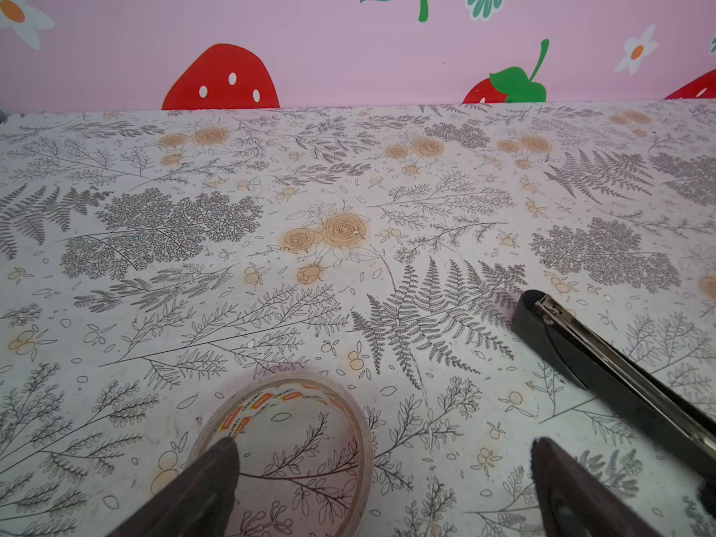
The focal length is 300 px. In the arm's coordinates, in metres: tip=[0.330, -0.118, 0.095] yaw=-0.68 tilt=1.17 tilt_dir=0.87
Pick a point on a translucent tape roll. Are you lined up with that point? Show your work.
Translucent tape roll: pixel (294, 420)
Spot straight below the gripper: (378, 496)
Offset right in the image ≈ -0.051 m
Offset up in the image ≈ 0.036 m
Image right, in the arm's axes = (cos(yaw), sin(yaw)) = (cos(-0.68), sin(-0.68)) = (0.778, -0.629)
Image up, in the arm's axes = (-sin(yaw), cos(yaw)) = (0.629, 0.778)
Move = offset right * image right + offset up * image up = -0.051 * (0.778, -0.629) + 0.036 * (0.629, 0.778) = (-0.017, 0.060) m
New position = tip + move = (0.330, -0.118) + (-0.017, 0.060) = (0.313, -0.058) m
Distance to move = sqrt((-0.017)^2 + 0.060^2) = 0.062 m
Lined up (within 0.02 m)? 0.062 >= 0.02, so no
